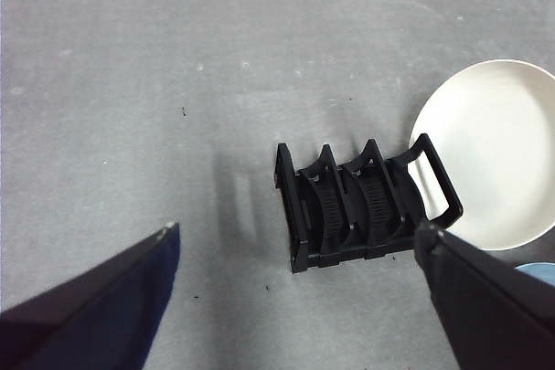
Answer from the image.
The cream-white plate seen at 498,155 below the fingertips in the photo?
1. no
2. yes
1
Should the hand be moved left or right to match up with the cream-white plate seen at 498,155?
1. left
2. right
2
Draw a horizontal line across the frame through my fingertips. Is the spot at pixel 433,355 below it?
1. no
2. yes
2
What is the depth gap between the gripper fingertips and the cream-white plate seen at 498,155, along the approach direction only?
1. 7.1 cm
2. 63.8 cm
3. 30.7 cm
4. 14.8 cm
3
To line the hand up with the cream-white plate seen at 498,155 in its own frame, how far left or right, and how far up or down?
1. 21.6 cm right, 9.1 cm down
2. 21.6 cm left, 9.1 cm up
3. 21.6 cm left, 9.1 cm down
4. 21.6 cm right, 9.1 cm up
1
